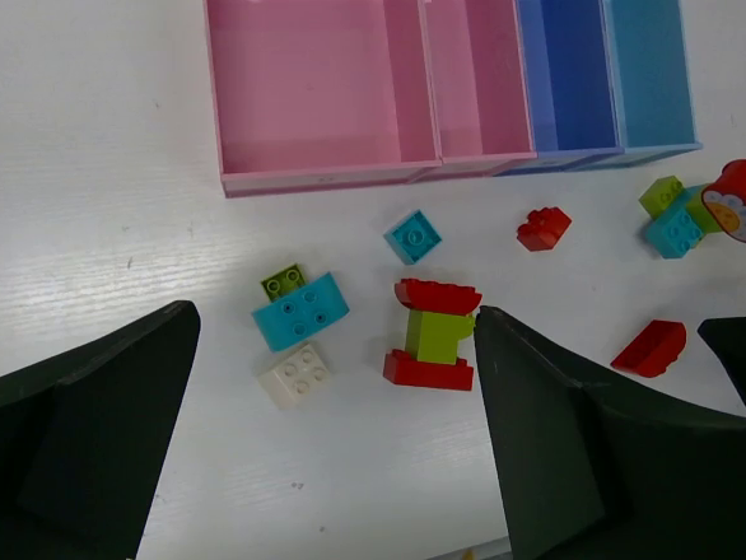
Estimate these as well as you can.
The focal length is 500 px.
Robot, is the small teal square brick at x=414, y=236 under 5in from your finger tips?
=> Nope.
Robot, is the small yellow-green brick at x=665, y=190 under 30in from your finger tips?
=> Yep.
